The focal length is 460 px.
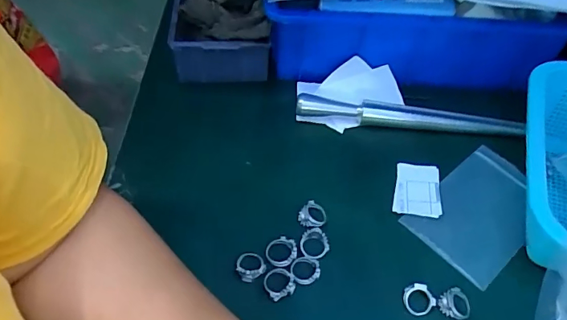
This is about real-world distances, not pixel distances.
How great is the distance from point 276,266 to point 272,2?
22.9cm

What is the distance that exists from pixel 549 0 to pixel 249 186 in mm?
293

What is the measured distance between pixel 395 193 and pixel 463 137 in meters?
0.09

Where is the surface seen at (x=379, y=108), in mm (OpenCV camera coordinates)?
(90, -48, 428)

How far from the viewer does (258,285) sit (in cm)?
33.9

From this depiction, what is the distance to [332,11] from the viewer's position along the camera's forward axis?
40.7 centimetres

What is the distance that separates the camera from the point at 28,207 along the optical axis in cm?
22.5

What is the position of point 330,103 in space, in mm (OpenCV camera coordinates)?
(45, -54, 436)

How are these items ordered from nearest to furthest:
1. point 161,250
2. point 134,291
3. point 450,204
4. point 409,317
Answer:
point 134,291 → point 161,250 → point 409,317 → point 450,204

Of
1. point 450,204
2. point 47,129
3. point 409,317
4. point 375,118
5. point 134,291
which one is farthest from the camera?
point 375,118

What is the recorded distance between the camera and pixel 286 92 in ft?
1.50

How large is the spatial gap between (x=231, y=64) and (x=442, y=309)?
11.34 inches

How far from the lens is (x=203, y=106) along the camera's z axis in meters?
0.46

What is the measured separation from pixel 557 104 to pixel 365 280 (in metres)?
0.23

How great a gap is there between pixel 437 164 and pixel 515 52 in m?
0.13

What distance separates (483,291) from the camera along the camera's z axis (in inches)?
13.28

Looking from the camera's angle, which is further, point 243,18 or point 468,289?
point 243,18

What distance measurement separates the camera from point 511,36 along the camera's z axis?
0.41m

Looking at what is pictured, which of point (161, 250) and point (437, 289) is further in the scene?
point (437, 289)

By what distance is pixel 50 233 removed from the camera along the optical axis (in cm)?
25.1

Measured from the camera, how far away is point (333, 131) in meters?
0.44

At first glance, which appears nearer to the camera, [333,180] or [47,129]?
[47,129]

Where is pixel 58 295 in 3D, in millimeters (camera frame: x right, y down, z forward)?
(-126, 76, 256)
